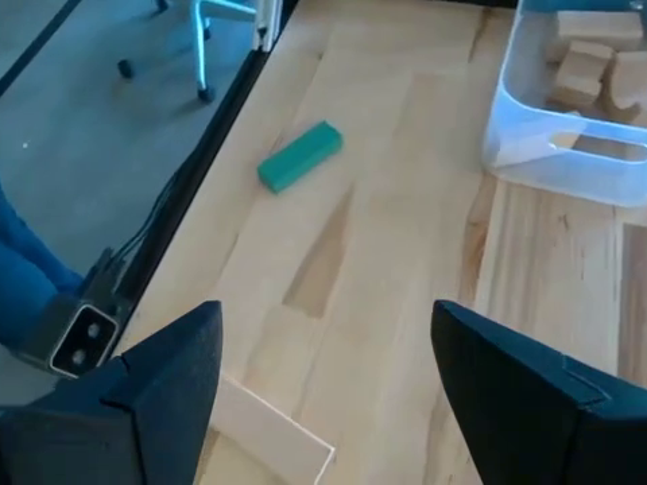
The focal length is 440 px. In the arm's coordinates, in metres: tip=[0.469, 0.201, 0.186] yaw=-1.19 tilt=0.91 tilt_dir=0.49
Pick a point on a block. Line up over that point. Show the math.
Block: at (316, 146)
Going straight down, the gripper lands at: (348, 427)
Gap right in the picture ≈ -0.013 m
Gap up in the picture ≈ 0.211 m
Picture right, in the arm's axes = (cos(yaw), sin(yaw)) = (cos(-1.19), sin(-1.19)) = (0.372, -0.928)
Picture up, in the arm's axes = (-sin(yaw), cos(yaw)) = (0.928, 0.372)
Move = gap right · picture right + gap up · picture up = -0.013 · (0.372, -0.928) + 0.211 · (0.928, 0.372) = (0.191, 0.091) m
Target = tip + move = (0.469, 0.201) + (0.191, 0.091) = (0.660, 0.292) m
Length of the move = √(0.191² + 0.091²) = 0.212 m
Lined up already (within 0.02 m)? 0.212 ≥ 0.02, so no
